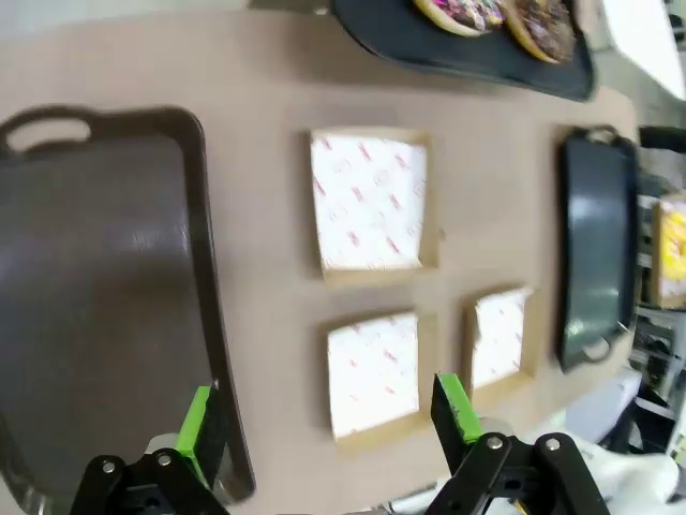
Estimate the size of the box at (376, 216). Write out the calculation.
Physical size ≈ 16.6 cm
Edge pixels: (368, 128), (383, 285)
Apparent size = √((383 - 368)² + (285 - 128)²) = 158 px
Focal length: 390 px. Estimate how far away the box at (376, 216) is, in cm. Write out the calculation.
Depth = focal length × physical size / apparent size = 390 × 16.6 / 158 = 41.0 cm
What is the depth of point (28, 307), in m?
0.27
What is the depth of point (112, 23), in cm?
26.8
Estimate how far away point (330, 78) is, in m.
0.36
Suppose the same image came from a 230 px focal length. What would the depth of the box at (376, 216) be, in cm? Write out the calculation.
Depth = focal length × physical size / apparent size = 230 × 16.6 / 158 = 24.2 cm
